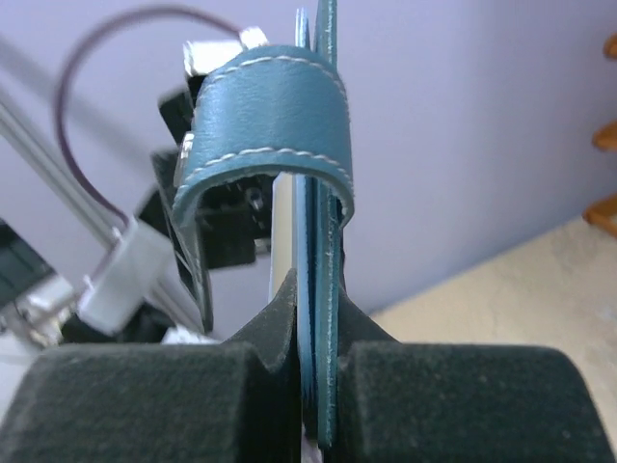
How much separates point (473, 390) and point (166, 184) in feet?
0.81

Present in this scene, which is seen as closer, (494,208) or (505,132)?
(505,132)

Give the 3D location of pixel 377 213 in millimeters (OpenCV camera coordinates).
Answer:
(121, -44, 734)

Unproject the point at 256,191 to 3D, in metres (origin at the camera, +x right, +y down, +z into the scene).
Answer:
(-0.044, -0.034, 0.286)

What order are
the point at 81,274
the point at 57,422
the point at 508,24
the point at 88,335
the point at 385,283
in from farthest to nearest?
the point at 81,274 > the point at 385,283 > the point at 508,24 > the point at 88,335 > the point at 57,422

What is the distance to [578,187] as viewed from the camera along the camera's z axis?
2.343 feet

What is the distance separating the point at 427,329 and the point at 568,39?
1.753 feet

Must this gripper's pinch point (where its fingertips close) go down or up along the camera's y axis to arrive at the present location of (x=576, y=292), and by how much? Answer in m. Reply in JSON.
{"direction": "down", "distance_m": 0.074}

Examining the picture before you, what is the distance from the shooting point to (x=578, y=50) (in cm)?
60.3

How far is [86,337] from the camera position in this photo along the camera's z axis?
44.7 centimetres

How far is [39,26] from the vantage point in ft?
1.83

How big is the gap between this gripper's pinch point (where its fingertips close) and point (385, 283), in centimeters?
68.3

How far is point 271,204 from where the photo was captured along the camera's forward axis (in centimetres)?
28.7

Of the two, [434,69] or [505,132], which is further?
[505,132]

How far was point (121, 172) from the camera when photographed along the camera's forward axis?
0.67m

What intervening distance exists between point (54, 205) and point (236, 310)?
19.14 inches

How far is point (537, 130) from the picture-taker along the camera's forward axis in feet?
2.17

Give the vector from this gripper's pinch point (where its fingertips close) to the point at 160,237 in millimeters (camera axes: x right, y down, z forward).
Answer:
(-157, -15, 236)

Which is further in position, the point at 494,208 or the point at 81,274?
the point at 81,274

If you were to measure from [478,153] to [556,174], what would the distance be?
6.34 inches

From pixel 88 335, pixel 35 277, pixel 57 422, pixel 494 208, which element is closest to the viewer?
pixel 57 422

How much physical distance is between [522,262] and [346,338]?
2.429 feet

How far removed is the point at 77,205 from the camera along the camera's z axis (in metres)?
0.67

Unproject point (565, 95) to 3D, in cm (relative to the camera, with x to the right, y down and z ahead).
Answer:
(42.6, -23.9, 63.5)

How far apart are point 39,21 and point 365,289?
0.73m

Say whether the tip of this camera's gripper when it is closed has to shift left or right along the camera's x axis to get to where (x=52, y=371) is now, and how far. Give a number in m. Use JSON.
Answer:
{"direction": "left", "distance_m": 0.022}

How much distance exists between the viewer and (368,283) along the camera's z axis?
31.90 inches
